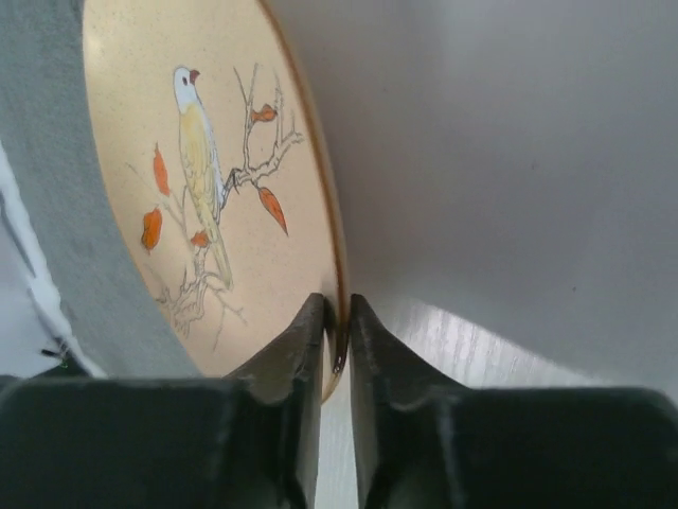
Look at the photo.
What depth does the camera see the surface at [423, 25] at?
Roughly 11.2 centimetres.
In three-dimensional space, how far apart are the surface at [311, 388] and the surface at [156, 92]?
Roughly 17.3 centimetres.
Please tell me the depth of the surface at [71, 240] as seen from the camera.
Roughly 46.4 centimetres.
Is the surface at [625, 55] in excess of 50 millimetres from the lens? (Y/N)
Y.
